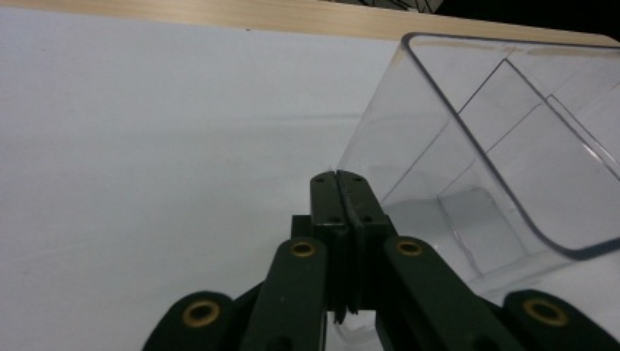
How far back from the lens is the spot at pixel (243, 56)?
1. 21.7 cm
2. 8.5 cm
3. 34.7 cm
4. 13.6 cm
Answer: 1. 21.7 cm
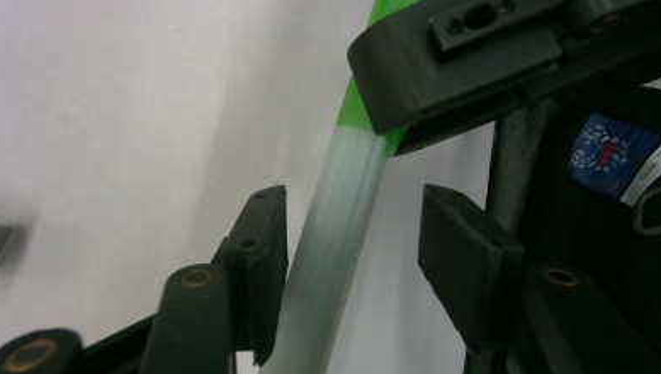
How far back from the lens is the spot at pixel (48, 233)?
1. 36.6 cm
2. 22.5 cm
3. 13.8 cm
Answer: 3. 13.8 cm
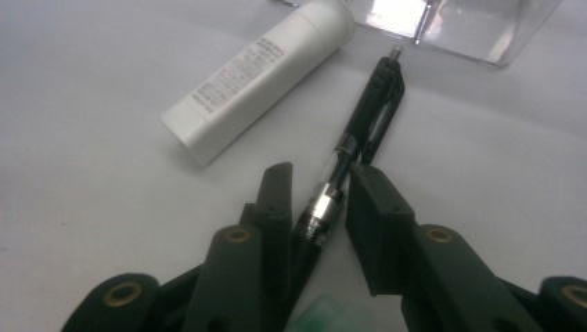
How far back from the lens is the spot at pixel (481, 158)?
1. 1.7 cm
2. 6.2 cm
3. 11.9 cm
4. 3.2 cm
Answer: 3. 11.9 cm
